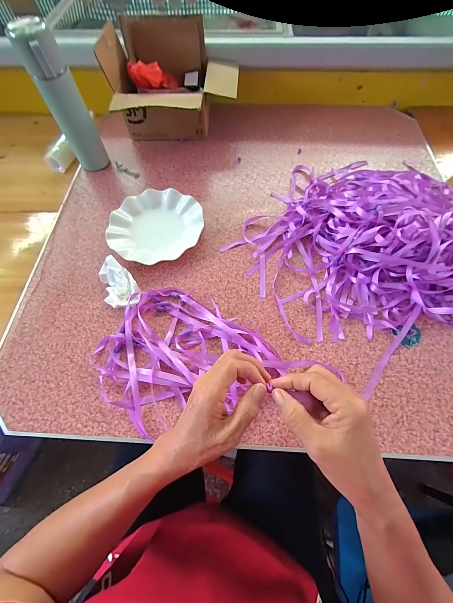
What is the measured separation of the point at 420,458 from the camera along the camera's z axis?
0.34 m

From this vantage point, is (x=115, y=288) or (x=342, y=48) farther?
(x=342, y=48)

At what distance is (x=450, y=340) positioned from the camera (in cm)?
41.7

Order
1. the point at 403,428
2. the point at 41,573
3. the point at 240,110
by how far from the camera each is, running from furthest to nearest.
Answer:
1. the point at 240,110
2. the point at 403,428
3. the point at 41,573

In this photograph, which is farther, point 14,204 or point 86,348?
point 14,204

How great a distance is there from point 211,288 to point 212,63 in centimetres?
55.7

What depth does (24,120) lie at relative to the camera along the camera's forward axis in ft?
2.86

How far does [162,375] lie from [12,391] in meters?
0.23

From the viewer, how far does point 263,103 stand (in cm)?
71.1

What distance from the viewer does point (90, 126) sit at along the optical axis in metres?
0.54

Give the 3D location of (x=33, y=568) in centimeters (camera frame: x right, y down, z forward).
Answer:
(-19.2, 26.7, 25.9)

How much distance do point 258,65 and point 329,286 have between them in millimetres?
598

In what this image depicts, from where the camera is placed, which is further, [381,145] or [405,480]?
[405,480]

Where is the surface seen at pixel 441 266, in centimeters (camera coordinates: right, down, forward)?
(34.7, -5.7, 41.9)

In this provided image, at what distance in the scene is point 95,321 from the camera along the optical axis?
0.45m

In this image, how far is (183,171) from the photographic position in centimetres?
60.1

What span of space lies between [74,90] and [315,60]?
0.56 metres

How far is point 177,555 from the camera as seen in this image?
0.27 meters

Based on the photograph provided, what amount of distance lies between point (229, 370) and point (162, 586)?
0.644ft

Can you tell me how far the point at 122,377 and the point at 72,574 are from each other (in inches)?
8.30

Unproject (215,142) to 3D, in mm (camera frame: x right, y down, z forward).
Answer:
(-28, -395, 644)

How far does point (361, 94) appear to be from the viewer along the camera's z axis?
68.1 cm

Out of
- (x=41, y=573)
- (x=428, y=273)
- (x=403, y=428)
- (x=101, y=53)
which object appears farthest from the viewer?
(x=101, y=53)
